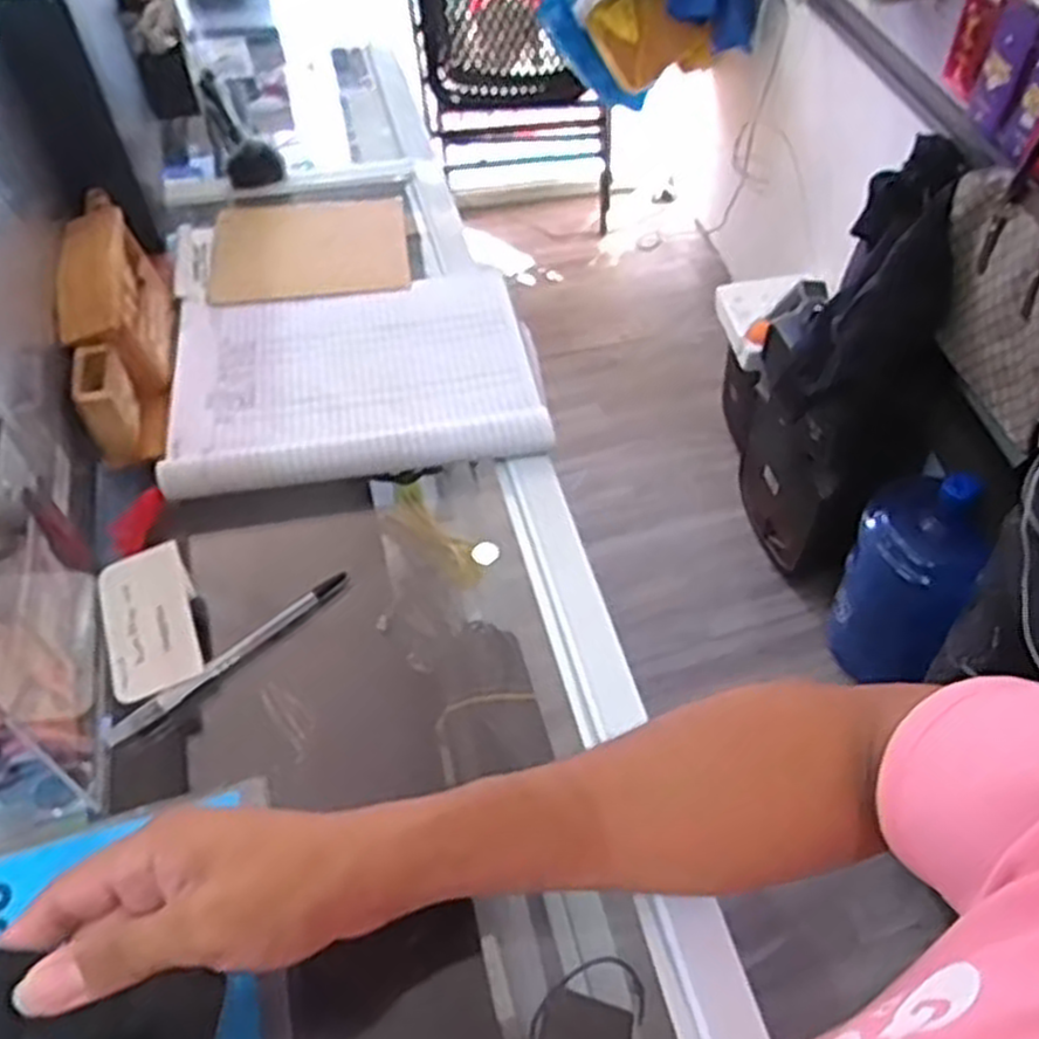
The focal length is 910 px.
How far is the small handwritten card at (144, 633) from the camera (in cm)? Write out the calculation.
Edge pixels: (138, 552), (161, 692)
Actual size ≈ 8.1 cm
Size in pixels = √((161 - 138)² + (692 - 552)²) = 142 px
Depth = focal length · actual size / size in pixels = 910 · 8.1 / 142 = 51.9 cm
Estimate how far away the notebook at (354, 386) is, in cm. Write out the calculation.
Edge pixels: (155, 469), (550, 416)
Actual size ≈ 29.3 cm
Size in pixels = √((550 - 155)² + (469 - 416)²) = 399 px
Depth = focal length · actual size / size in pixels = 910 · 29.3 / 399 = 66.8 cm
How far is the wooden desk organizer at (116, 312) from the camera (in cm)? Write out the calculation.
Edge pixels: (109, 196), (109, 466)
Actual size ≈ 18.9 cm
Size in pixels = 466 - 196 = 270 px
Depth = focal length · actual size / size in pixels = 910 · 18.9 / 270 = 63.7 cm
